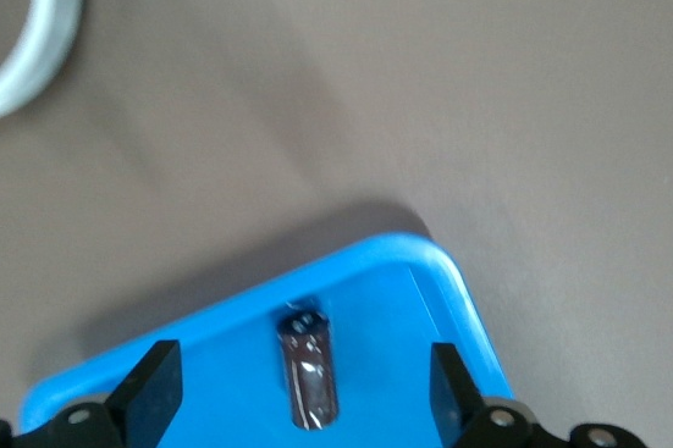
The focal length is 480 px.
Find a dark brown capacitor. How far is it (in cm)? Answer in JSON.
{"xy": [304, 333], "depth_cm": 25.4}
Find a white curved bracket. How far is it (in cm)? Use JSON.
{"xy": [47, 36], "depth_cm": 22.0}
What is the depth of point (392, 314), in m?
0.280
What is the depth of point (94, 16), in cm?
23.8
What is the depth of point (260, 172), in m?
0.259
